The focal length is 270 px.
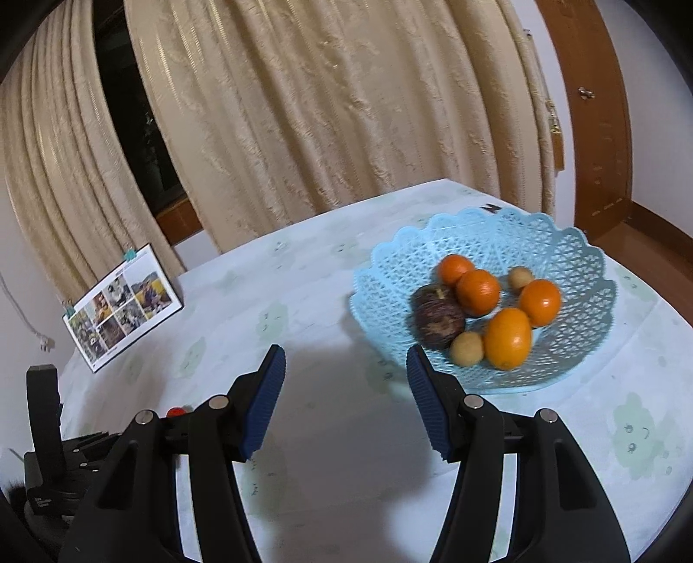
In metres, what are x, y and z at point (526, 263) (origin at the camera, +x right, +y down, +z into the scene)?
(0.180, -0.020, 0.216)

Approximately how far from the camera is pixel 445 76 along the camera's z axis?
55.7 cm

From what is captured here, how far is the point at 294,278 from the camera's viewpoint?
37.4 cm

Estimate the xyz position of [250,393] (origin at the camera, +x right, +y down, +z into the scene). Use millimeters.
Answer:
(-32, 38, 82)

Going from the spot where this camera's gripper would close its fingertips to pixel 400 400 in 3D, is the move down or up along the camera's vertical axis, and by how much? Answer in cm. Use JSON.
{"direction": "down", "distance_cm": 4.7}

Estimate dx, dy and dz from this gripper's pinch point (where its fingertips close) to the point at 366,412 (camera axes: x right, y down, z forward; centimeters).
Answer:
(1.5, 5.6, 4.6)

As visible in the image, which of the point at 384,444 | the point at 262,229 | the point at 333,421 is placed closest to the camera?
the point at 384,444

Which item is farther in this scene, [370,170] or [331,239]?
[370,170]

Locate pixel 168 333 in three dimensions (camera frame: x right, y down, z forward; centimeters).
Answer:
(-29.6, 8.4, 37.4)

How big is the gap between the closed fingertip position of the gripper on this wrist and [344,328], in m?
0.128

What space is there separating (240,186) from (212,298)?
38.1 cm

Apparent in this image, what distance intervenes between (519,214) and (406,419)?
0.724 feet

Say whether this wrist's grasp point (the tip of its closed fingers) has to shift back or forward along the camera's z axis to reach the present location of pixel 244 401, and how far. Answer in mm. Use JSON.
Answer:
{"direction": "back", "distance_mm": 51}

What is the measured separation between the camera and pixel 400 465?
134mm

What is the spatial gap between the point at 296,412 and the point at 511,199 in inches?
36.21

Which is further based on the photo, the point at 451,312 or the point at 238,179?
the point at 238,179

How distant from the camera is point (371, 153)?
0.621 m

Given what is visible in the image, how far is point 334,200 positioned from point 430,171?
334 millimetres

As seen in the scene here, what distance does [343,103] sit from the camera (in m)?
0.570

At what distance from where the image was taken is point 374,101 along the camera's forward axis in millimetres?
626

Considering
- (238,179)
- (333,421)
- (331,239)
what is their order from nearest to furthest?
1. (333,421)
2. (331,239)
3. (238,179)

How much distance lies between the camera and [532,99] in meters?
0.538

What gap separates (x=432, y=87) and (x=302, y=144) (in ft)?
1.300

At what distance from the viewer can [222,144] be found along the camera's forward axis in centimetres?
57.9

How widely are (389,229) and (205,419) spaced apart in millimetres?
373

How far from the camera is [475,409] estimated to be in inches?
2.73

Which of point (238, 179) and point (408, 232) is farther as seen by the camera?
point (238, 179)
